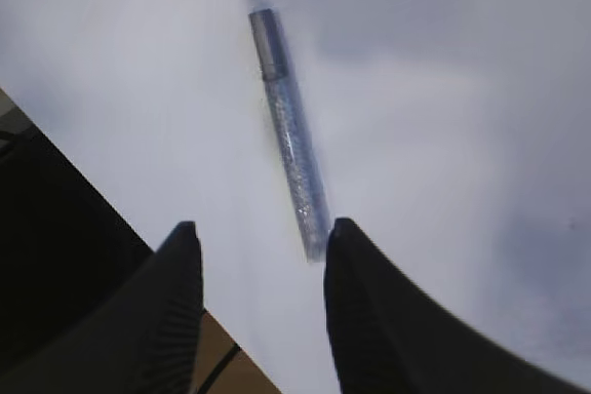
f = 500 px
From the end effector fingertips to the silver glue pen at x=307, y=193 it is 13.3 cm.
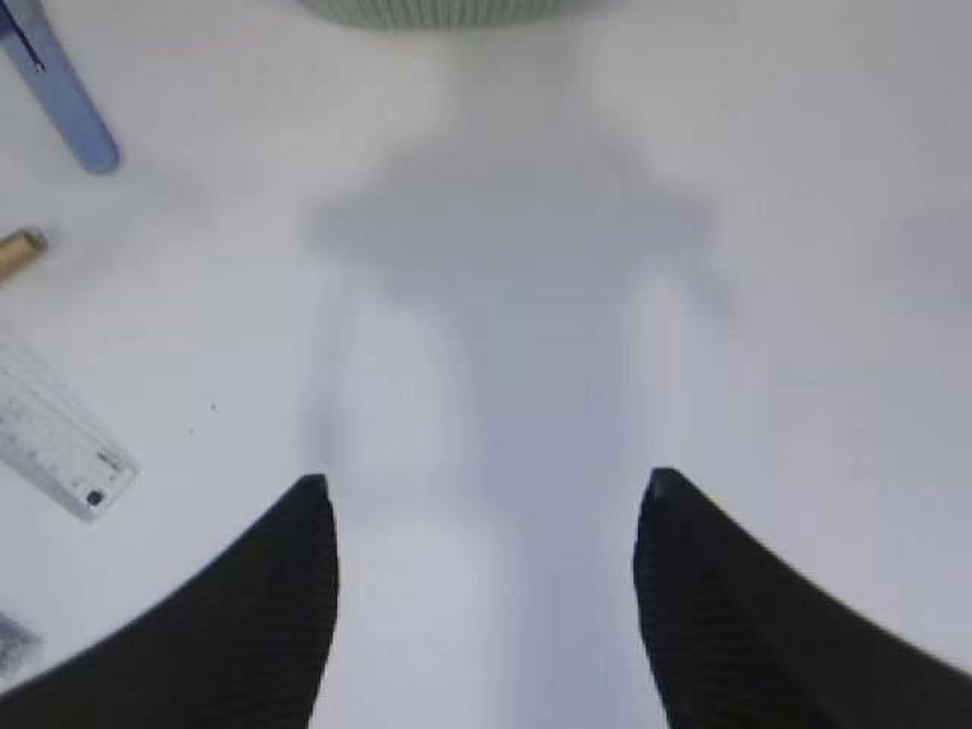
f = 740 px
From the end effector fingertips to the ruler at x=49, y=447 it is 25.6 cm.
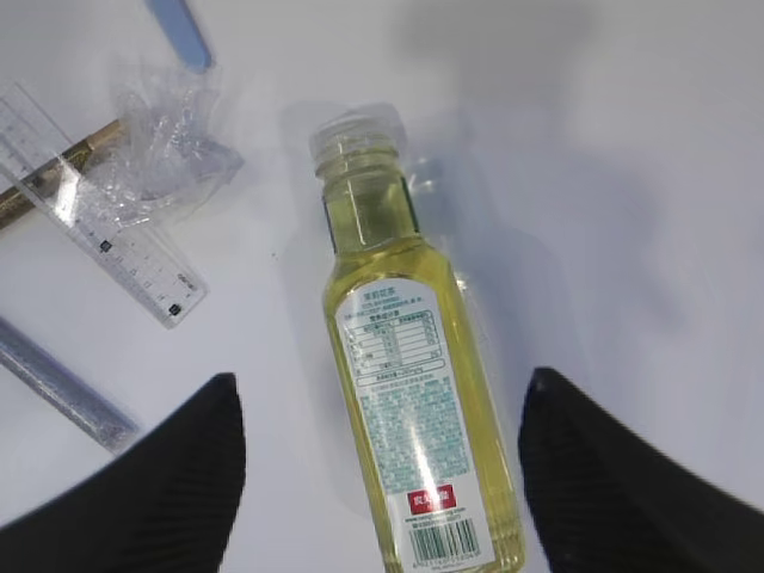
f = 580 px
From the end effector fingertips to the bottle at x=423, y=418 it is 11.7 cm.
